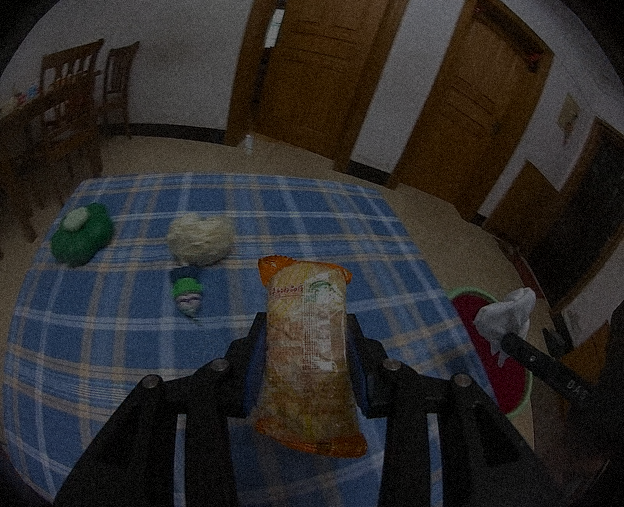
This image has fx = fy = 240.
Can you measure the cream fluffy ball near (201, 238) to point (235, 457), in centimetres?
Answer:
Approximately 18.6 cm
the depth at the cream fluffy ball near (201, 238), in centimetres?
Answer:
Approximately 20.3 cm
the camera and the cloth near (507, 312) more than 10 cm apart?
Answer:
Yes
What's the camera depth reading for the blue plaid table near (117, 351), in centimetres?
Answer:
Approximately 14.4 cm
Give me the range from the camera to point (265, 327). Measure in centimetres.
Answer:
Approximately 10.7 cm
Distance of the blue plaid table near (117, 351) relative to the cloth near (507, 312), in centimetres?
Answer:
Approximately 33.0 cm
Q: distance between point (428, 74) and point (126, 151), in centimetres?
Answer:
Approximately 231.4 cm
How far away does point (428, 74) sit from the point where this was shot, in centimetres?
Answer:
Approximately 113.5 cm
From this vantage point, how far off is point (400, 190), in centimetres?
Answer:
Approximately 189.1 cm
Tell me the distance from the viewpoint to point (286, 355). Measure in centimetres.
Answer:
Approximately 9.7 cm
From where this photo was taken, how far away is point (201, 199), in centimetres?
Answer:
Approximately 30.2 cm
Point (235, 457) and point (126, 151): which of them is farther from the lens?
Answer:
Point (126, 151)
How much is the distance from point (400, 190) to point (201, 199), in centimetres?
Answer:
Approximately 190.5 cm
